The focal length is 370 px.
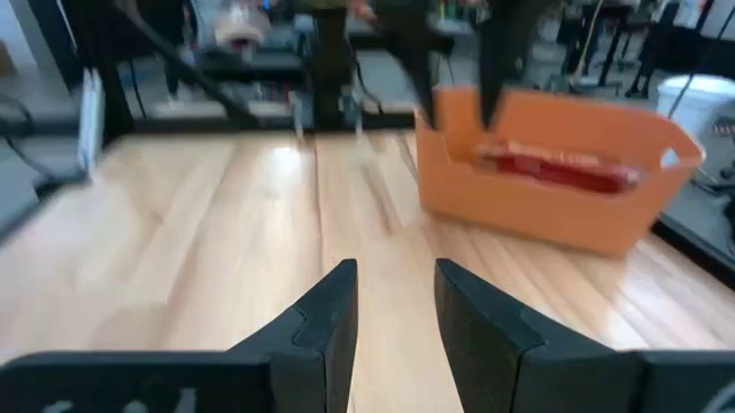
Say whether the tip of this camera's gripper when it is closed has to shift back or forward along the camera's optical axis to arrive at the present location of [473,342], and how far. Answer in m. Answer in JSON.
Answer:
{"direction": "back", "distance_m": 0.032}

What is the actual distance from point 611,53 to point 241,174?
14.277ft

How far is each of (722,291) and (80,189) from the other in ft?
2.396

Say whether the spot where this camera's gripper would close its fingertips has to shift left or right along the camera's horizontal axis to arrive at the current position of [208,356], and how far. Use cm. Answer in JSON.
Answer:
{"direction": "left", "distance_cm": 2.5}

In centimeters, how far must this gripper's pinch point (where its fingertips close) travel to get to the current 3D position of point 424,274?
26.2

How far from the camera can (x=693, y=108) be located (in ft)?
6.749

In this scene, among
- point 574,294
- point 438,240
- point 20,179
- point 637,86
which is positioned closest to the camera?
point 574,294

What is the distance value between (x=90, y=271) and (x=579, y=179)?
0.509 metres

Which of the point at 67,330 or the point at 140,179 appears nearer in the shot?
the point at 67,330

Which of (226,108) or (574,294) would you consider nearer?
(574,294)

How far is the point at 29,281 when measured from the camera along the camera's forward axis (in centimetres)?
33.5

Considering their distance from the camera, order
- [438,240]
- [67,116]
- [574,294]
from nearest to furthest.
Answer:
[574,294] < [438,240] < [67,116]

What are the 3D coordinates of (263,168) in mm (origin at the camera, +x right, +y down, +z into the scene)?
(-150, -59, 549)

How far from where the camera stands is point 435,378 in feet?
0.877

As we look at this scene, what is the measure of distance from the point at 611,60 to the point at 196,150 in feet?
14.356

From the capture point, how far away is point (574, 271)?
1.225 ft

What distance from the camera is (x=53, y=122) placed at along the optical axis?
621 millimetres

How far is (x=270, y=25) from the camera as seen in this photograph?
1169mm

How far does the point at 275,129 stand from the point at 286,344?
0.654 metres

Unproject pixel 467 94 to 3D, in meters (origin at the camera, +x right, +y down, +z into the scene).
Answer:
(0.134, -0.148, 0.483)

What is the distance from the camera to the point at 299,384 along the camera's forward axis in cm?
4.3

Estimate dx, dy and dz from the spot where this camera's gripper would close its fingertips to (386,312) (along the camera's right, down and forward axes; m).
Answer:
(0.008, 0.071, 0.210)

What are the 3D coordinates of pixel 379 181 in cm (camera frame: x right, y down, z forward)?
(2.0, -3.7, 52.3)

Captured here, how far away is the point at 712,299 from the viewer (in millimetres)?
345

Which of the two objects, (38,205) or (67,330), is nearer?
(67,330)

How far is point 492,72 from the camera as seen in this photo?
8.52 inches

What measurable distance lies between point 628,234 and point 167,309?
0.438m
